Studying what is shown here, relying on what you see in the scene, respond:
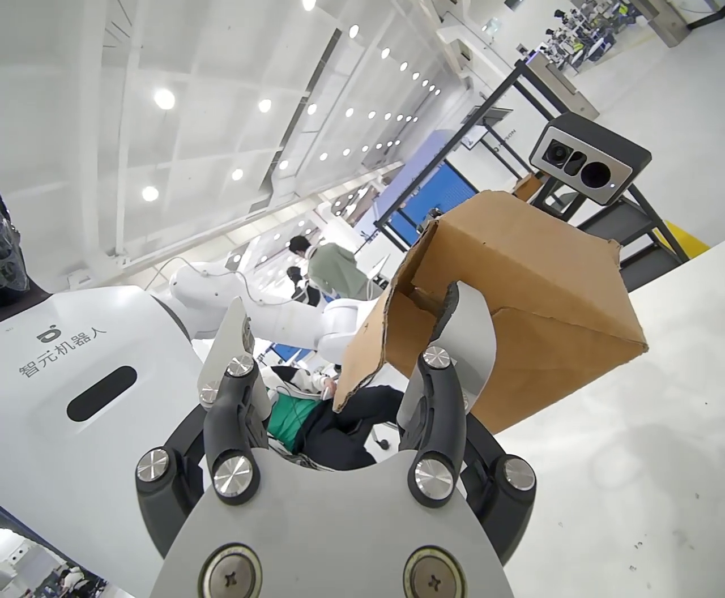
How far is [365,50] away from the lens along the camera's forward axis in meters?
4.08

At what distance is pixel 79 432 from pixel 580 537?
0.50 m

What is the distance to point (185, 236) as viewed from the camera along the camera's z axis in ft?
15.43

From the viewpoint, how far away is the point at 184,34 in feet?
8.10

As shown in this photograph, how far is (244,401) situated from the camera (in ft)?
0.27

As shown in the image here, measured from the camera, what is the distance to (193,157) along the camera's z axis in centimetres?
368.9

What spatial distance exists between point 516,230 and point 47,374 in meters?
0.39

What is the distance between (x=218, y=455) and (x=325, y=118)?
5666mm

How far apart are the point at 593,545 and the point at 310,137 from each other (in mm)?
5687

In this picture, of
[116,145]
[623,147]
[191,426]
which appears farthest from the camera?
[116,145]

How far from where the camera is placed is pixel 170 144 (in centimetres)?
332.2

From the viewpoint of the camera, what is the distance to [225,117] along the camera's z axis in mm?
3498

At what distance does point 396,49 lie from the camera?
14.767ft

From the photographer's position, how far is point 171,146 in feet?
11.07

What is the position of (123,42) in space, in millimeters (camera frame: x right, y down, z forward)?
(-1978, -2279, 2223)

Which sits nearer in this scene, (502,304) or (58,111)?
(502,304)

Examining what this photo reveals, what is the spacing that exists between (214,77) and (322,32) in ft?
5.14

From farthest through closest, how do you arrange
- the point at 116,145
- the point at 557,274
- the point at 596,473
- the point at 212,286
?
the point at 116,145, the point at 212,286, the point at 596,473, the point at 557,274

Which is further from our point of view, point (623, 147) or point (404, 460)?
point (623, 147)

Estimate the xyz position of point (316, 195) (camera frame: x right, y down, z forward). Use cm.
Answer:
(-69.8, -225.0, 613.4)

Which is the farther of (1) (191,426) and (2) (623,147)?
(2) (623,147)

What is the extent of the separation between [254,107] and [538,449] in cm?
453.2

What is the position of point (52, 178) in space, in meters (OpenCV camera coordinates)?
(-3.066, -1.241, 2.701)
